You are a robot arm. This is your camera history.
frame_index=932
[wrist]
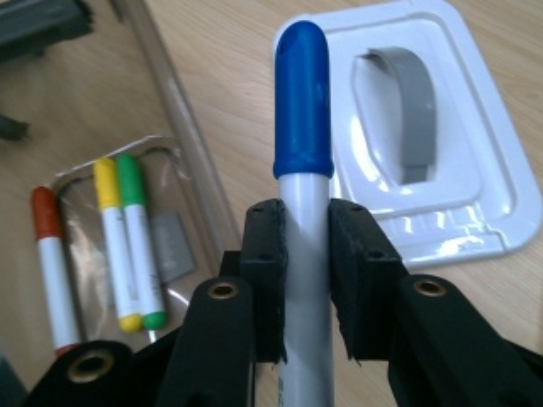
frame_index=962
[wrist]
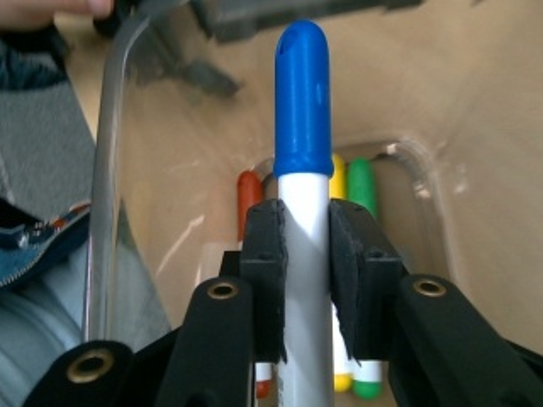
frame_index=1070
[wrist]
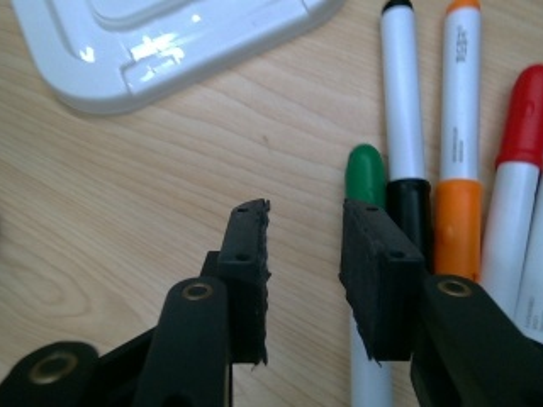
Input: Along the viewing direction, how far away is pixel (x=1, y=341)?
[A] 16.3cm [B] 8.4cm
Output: [A]
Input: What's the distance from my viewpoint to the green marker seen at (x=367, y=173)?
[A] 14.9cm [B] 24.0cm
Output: [A]
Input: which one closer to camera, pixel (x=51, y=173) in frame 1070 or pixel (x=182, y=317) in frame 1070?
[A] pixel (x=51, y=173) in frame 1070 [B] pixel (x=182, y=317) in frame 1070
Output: [B]
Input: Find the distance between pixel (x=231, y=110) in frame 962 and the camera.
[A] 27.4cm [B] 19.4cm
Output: [A]
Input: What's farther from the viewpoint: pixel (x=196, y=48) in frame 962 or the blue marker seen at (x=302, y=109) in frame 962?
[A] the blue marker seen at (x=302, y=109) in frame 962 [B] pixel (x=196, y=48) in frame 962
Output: [B]
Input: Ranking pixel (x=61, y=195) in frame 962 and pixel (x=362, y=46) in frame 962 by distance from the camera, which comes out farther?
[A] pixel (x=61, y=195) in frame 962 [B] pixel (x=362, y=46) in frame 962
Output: [A]
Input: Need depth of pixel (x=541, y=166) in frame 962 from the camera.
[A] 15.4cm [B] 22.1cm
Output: [B]
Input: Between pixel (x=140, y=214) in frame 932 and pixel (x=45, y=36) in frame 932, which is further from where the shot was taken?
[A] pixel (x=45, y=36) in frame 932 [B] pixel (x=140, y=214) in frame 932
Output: [B]
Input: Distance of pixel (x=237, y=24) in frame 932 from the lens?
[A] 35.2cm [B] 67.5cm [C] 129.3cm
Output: [A]
